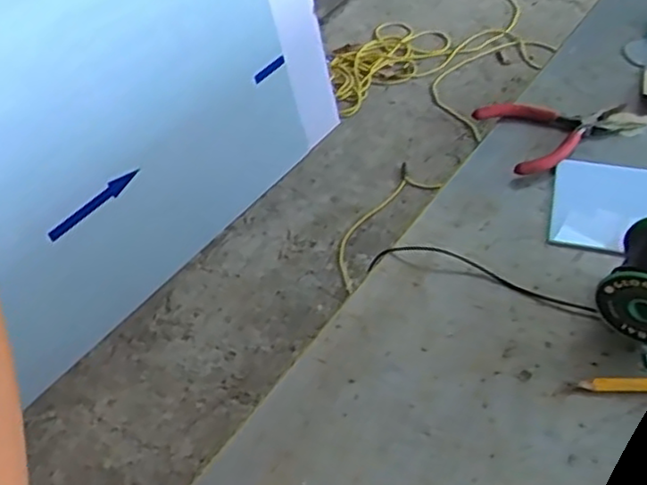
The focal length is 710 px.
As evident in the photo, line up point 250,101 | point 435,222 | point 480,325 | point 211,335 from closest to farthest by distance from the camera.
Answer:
point 480,325 < point 435,222 < point 211,335 < point 250,101

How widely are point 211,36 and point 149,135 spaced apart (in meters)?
0.320

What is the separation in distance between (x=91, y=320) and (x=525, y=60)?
1524mm

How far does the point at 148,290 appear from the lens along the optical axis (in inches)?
78.81

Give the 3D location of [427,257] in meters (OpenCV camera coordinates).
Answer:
(0.087, 0.012, 0.591)

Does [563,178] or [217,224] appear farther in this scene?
[217,224]

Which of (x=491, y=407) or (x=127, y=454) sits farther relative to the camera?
(x=127, y=454)

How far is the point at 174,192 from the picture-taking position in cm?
187.7

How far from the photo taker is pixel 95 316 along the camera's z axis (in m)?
1.970

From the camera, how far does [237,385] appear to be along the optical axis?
1.398 metres

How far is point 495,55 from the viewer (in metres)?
2.271

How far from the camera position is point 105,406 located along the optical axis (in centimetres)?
138.7

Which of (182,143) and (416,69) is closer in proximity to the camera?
(182,143)

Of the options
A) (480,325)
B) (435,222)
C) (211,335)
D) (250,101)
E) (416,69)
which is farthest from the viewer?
(416,69)

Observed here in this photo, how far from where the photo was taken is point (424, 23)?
2.701 meters

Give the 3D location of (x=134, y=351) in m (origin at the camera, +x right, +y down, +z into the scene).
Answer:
(-0.391, 0.226, 1.462)

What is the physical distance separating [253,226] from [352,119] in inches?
19.44

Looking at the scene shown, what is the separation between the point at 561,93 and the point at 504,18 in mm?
1777

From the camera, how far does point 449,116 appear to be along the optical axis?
1972 millimetres

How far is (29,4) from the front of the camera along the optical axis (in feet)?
4.991

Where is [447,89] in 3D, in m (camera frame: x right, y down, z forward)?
(0.392, -0.484, 2.235)

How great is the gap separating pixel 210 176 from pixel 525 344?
55.83 inches

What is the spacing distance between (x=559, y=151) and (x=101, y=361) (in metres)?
1.084
